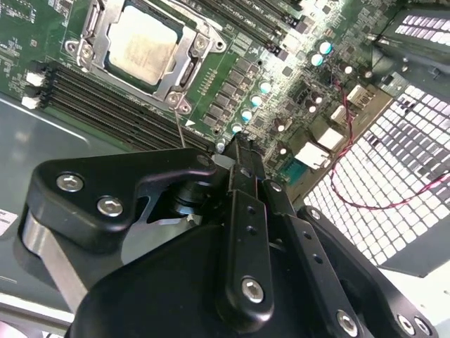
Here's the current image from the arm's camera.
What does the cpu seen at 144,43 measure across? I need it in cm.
4
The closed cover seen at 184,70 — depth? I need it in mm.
206
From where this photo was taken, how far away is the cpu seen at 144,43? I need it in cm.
19
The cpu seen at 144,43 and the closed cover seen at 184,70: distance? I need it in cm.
3
